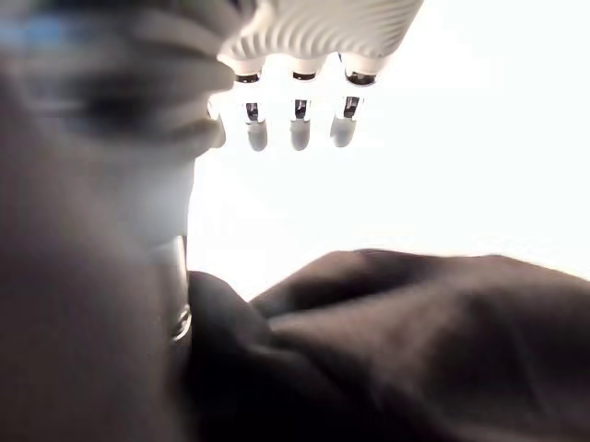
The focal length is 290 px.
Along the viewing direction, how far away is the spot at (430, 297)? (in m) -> 0.072m.
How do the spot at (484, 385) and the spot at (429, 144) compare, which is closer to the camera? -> The spot at (484, 385).
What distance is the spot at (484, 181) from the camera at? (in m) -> 0.472m.
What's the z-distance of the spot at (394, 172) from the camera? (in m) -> 0.490m.
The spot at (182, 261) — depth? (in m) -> 0.063m.
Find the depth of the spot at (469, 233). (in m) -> 0.485m.
